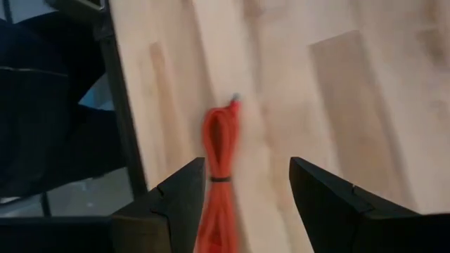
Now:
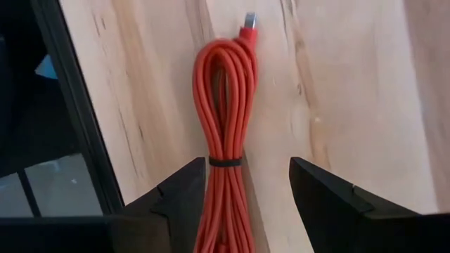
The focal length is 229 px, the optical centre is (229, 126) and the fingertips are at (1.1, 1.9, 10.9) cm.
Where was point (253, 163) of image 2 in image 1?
[238, 186]
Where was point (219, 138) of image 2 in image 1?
[216, 163]
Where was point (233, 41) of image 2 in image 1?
[225, 108]
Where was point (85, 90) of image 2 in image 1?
[133, 132]
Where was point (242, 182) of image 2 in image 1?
[230, 196]
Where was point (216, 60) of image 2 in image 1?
[216, 119]
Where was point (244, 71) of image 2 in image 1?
[231, 126]
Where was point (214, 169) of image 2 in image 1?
[212, 184]
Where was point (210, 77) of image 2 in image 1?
[211, 128]
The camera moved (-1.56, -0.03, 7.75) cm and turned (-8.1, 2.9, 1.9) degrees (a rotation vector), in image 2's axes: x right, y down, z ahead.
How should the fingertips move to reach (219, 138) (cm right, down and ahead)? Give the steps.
In image 1: (216, 163)
Lens distortion: small
With the camera's turn undone = (216, 163) rotated by (8.1, -2.9, -1.9) degrees = (205, 131)
Shift in x = 205 - 219 = -14 px
Pixels from centre = 205 - 229 = -24 px
Depth = (focal length × move right - pixels from centre × move ahead) / shift = (229 × (-1.56) - (-24) × 7.75) / (-14) = (-357.24 - (-186)) / (-14) = -171.24 / (-14) = 12.2 cm
Right of the camera = (x - centre x) × depth / focal length = (219 - 229) × 12.2 / 229 = -0.5 cm
Down from the camera = (y - centre y) × depth / focal length = (138 - 126) × 12.2 / 229 = 0.6 cm
Offset = (right, down, depth) - fingertips = (-0.5, 0.6, 12.2) - (1.1, 1.9, 10.9) = (-1.6, -1.3, 1.3) cm
Is that point where the fingertips would close? no
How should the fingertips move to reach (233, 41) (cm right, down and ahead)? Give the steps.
In image 1: (225, 108)
Lens distortion: small
With the camera's turn undone = (225, 108) rotated by (8.1, -2.9, -1.9) degrees = (212, 75)
Shift in y = 75 - 41 = 34 px
Pixels from centre = 75 - 126 = -51 px
Depth = (focal length × move down - pixels from centre × move ahead) / shift = (229 × (-0.03) - (-51) × 7.75) / 34 = (-6.87 - (-395.25)) / 34 = 388.38 / 34 = 11.4 cm
Right of the camera = (x - centre x) × depth / focal length = (233 - 229) × 11.4 / 229 = 0.2 cm
Down from the camera = (y - centre y) × depth / focal length = (41 - 126) × 11.4 / 229 = -4.2 cm
Offset = (right, down, depth) - fingertips = (0.2, -4.2, 11.4) - (1.1, 1.9, 10.9) = (-0.9, -6.1, 0.5) cm
Is that point where the fingertips would close? no
